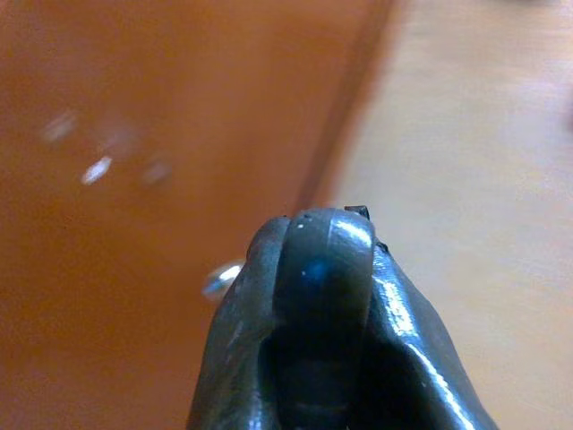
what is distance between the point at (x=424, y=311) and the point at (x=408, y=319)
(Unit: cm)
0.7 cm
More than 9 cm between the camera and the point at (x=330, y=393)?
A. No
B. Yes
A
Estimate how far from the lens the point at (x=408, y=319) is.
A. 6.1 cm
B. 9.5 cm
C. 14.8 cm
A
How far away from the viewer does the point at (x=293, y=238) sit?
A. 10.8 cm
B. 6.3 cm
B
